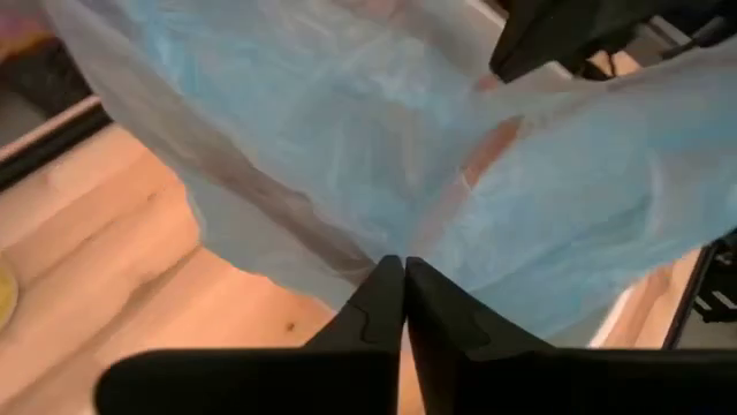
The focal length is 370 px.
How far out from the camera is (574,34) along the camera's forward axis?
0.417 ft

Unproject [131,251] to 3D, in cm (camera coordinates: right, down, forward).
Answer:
(-25.9, 4.3, 40.1)

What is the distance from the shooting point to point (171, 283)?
40.0cm

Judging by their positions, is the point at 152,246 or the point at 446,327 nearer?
the point at 446,327

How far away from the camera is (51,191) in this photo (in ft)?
1.315

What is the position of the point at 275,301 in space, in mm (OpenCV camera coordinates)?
(-108, 101, 420)

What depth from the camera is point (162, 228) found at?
1.366ft

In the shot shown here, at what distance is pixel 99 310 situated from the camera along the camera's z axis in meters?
0.376

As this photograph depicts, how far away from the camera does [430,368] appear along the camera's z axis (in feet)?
0.265

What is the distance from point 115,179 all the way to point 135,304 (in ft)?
0.478

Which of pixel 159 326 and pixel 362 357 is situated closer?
pixel 362 357

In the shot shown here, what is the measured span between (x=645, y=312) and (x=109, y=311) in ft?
2.243

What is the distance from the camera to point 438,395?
7.5cm

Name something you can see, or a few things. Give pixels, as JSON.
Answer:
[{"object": "bag", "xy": [289, 138]}]

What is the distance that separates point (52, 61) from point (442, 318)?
0.921 metres

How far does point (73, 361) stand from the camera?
0.357m

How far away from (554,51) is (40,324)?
1.577ft
